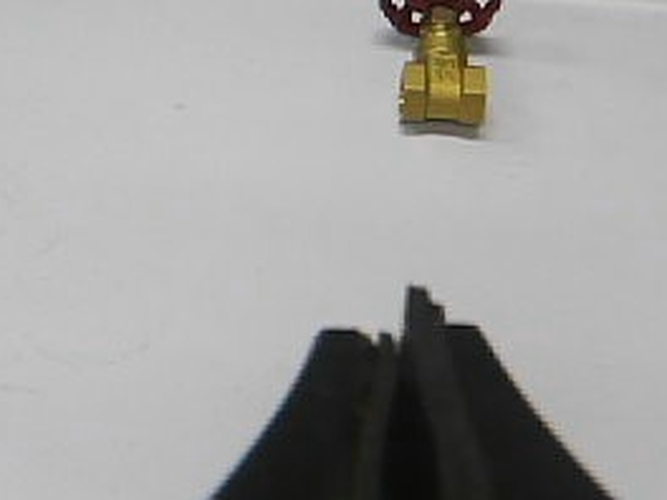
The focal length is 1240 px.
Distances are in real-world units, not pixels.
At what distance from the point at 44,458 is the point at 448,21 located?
0.791 feet

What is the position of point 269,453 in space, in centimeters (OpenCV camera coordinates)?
(-0.5, 1.6, 9.9)

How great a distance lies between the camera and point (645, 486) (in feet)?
1.27

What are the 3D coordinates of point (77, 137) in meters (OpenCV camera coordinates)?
(-0.099, -0.044, 0.483)

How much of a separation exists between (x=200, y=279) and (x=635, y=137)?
0.19m

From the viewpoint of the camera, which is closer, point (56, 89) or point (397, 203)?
point (397, 203)

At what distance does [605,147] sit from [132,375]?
21.2 cm

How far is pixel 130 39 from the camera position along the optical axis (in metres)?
0.53

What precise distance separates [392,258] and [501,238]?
0.04m

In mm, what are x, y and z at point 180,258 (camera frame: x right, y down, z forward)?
(-54, 3, 442)

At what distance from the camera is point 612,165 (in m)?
0.49

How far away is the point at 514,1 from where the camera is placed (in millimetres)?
566

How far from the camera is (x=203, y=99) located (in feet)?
1.65

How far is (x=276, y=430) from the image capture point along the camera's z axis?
0.10 metres

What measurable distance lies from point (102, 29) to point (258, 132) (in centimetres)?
9.4

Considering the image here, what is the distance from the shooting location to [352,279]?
44.0cm

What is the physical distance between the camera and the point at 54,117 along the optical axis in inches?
19.33

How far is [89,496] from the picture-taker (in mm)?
374

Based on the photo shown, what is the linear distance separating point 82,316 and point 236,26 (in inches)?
6.82
